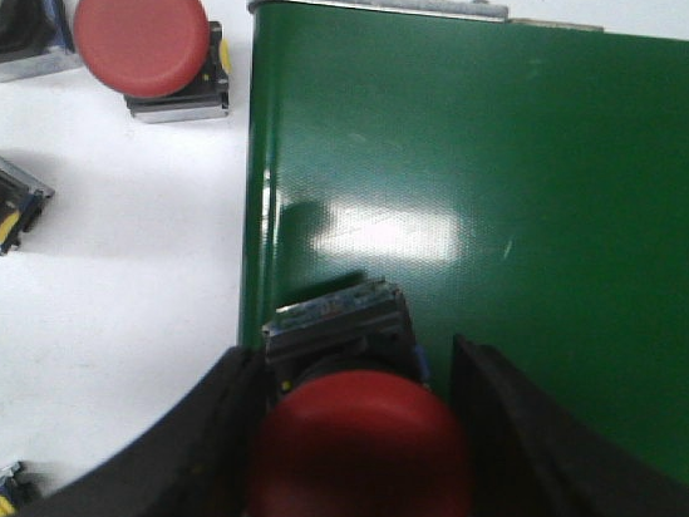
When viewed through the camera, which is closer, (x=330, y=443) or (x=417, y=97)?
(x=330, y=443)

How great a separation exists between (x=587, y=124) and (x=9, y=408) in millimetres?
244

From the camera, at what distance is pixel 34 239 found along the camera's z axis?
252 millimetres

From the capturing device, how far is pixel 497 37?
0.192 meters

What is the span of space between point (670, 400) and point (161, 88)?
19.0 centimetres

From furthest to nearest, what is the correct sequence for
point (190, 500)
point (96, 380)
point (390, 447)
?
point (96, 380) → point (390, 447) → point (190, 500)

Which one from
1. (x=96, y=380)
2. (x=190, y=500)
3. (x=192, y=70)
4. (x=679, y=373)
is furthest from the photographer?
(x=96, y=380)

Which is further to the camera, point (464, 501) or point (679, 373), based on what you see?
point (679, 373)

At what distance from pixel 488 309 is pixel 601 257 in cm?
4.1

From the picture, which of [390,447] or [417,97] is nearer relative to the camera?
[390,447]

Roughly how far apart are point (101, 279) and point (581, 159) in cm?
18.9

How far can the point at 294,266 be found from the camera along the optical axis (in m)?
0.191

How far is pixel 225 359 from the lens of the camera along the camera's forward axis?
0.116 metres

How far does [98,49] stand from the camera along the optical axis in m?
0.178

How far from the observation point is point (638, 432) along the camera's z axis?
204 millimetres

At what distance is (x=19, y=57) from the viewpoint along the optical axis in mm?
223

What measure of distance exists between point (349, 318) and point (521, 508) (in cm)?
5.7

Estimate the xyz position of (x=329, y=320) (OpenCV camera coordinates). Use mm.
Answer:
(-3, 13, 133)

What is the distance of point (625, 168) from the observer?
198mm

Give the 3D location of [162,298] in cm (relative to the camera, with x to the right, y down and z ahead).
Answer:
(-7.5, 1.6, 25.6)

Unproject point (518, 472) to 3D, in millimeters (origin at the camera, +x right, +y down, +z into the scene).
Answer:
(25, 30, 88)

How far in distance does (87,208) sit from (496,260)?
0.164 metres

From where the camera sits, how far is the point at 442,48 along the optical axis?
191 millimetres
